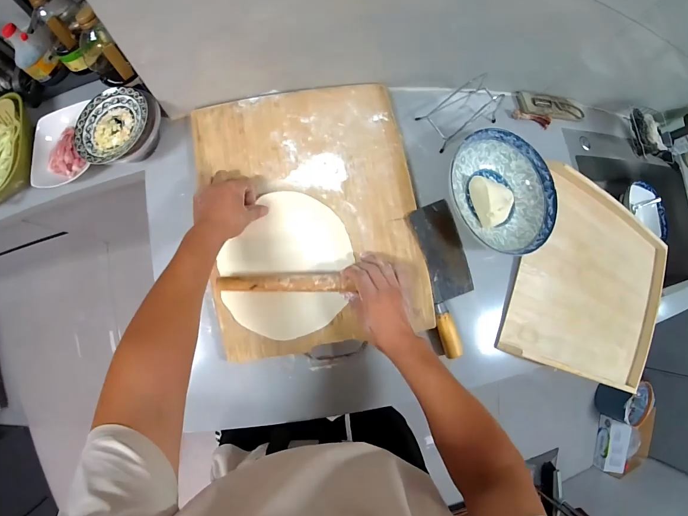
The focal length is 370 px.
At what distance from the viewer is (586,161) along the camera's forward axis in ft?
2.794

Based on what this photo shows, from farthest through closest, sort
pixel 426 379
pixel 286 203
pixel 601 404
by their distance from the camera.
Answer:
pixel 601 404, pixel 286 203, pixel 426 379

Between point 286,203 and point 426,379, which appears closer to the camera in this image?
point 426,379

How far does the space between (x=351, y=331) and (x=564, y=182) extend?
55.9 cm

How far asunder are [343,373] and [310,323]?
115mm

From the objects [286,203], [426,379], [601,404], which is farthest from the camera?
[601,404]

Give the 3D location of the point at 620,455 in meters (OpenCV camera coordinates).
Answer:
(1.521, 0.964, 1.295)

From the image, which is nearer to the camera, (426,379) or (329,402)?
(426,379)

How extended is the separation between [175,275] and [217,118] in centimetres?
35.1

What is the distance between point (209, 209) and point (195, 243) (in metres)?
0.068

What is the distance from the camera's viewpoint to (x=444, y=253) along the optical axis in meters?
0.620

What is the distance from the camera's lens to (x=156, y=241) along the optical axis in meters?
0.575

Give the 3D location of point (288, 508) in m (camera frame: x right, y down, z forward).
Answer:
(-0.044, 0.220, 0.263)

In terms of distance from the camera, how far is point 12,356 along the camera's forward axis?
109.8 centimetres

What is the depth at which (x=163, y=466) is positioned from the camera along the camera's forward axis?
226 mm

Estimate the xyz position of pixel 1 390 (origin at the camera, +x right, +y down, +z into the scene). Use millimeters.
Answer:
(-1539, 555, 1005)

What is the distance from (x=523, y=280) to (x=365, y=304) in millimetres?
346

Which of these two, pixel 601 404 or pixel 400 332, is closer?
pixel 400 332

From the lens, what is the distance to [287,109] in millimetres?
608

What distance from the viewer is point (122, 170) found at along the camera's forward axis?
1.861 ft

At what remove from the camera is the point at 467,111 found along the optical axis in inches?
27.56

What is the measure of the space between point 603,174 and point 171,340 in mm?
1198

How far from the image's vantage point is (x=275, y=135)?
0.598 m
